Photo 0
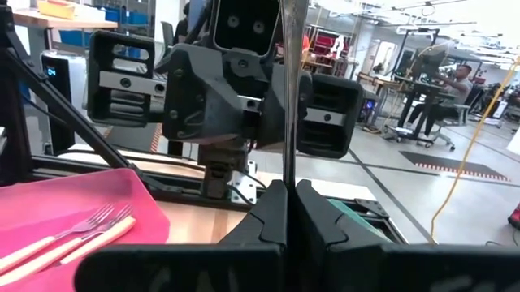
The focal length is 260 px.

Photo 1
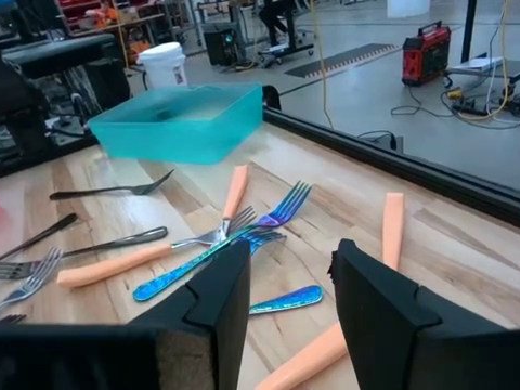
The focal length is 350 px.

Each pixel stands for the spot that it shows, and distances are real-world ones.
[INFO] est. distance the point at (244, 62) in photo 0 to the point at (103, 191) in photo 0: 41 cm
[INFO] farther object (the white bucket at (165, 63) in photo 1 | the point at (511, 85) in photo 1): the white bucket at (165, 63) in photo 1
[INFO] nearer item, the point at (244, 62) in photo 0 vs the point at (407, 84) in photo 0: the point at (244, 62) in photo 0
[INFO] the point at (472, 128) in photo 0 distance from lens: 530 cm
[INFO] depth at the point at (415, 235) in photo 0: 209 cm
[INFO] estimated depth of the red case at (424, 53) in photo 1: 323 cm
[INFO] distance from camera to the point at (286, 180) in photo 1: 44 cm
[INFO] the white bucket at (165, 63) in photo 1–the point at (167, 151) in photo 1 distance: 341 cm
